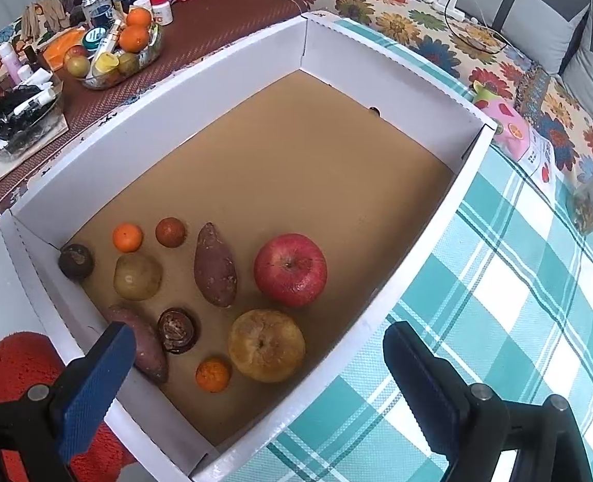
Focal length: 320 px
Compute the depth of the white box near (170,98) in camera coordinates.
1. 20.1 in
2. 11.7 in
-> 2. 11.7 in
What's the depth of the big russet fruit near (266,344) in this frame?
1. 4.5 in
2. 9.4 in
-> 2. 9.4 in
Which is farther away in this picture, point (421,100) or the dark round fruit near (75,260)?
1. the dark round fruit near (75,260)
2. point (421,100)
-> 2. point (421,100)
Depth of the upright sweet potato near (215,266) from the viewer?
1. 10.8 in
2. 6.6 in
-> 1. 10.8 in
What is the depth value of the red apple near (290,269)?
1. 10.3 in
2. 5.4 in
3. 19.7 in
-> 1. 10.3 in
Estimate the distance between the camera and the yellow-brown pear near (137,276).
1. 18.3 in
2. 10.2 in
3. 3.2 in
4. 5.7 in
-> 2. 10.2 in
